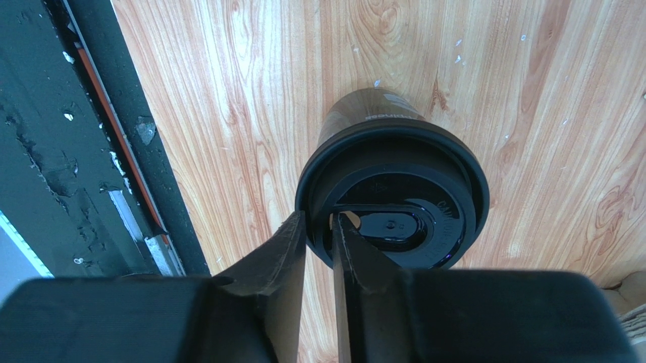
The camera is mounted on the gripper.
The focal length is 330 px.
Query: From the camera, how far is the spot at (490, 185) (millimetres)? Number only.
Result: 264
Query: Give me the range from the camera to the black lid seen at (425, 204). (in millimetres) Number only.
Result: 134
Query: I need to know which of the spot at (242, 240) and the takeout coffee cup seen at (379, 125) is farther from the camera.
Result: spot at (242, 240)
